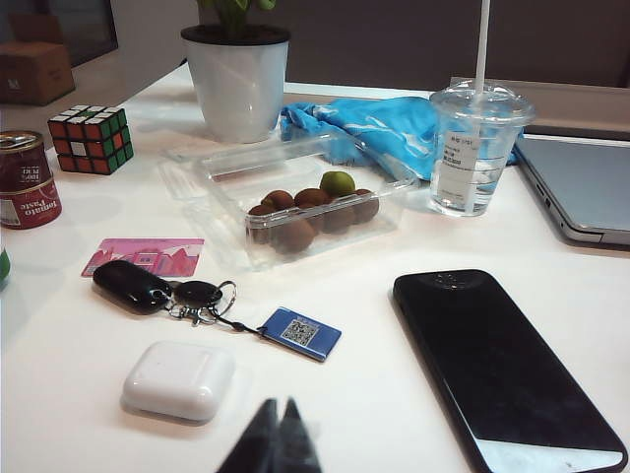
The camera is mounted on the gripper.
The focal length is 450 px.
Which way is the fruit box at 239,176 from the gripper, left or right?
Left
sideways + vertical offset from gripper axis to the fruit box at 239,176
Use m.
Left: 0.088 metres / down: 0.102 metres
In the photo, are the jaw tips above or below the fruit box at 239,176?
Below
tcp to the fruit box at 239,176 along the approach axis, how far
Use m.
Approximately 0.403 metres
